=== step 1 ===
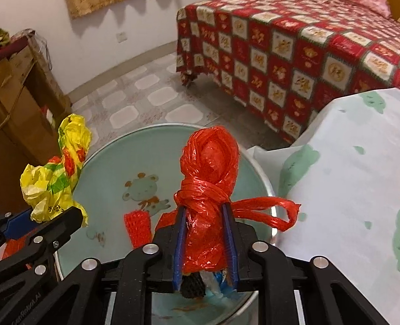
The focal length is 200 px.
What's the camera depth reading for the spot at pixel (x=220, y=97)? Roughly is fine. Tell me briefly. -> 47 inches from the camera.
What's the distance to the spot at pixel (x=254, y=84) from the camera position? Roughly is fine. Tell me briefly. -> Depth: 29 inches.
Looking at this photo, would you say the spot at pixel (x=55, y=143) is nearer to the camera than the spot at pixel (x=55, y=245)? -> No
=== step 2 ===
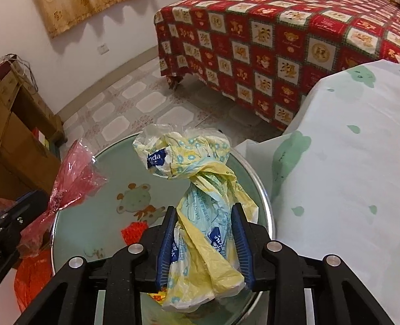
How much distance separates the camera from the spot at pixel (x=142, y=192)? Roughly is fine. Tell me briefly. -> About 11 inches from the camera.
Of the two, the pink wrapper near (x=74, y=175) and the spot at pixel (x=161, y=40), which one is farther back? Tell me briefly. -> Probably the spot at pixel (x=161, y=40).
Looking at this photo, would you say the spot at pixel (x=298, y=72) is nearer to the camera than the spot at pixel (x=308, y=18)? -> No
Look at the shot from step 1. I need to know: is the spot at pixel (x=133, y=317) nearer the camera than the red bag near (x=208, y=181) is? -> Yes
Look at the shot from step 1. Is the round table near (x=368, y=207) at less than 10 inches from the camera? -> Yes
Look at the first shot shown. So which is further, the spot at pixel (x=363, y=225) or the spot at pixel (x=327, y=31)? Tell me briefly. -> Looks like the spot at pixel (x=327, y=31).
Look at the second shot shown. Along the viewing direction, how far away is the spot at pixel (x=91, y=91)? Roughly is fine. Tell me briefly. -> Estimated at 61 inches.
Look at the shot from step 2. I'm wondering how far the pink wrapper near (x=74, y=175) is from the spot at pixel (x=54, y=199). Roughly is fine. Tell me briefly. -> Approximately 1 inch.
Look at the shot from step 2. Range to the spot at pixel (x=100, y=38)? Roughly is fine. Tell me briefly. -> The spot at pixel (x=100, y=38) sits about 52 inches away.
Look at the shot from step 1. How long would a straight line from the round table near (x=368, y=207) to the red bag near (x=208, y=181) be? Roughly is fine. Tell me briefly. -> ~5 inches
